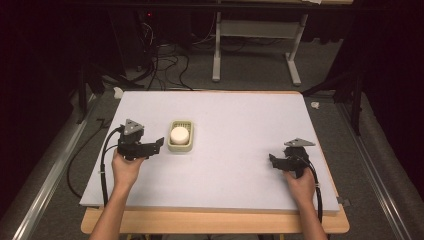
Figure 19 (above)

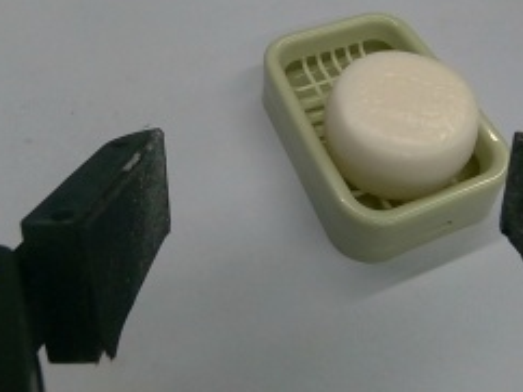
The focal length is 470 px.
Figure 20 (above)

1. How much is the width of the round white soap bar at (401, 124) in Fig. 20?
For the round white soap bar at (401, 124) in Fig. 20, the width is 0.063 m.
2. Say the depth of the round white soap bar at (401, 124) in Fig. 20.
Relative to the camera, the round white soap bar at (401, 124) in Fig. 20 sits at a depth of 0.190 m.
